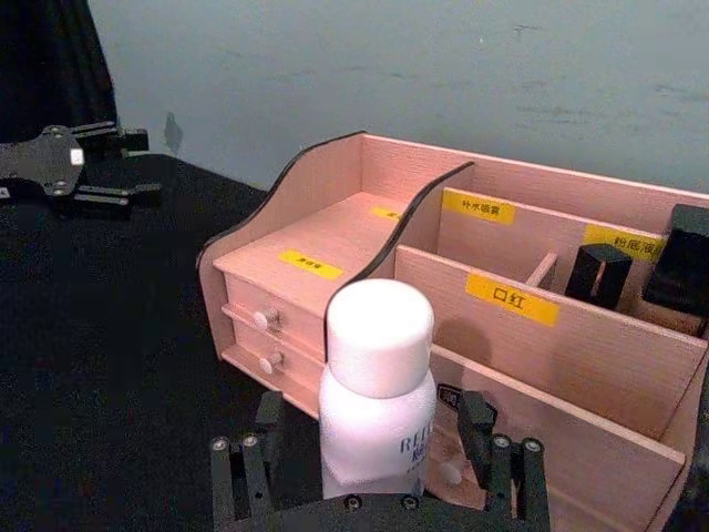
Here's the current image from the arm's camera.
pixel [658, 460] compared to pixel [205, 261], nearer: pixel [658, 460]
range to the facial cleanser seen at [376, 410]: 143 millimeters
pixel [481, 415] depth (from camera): 146 millimeters
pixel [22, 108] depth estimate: 774 millimeters
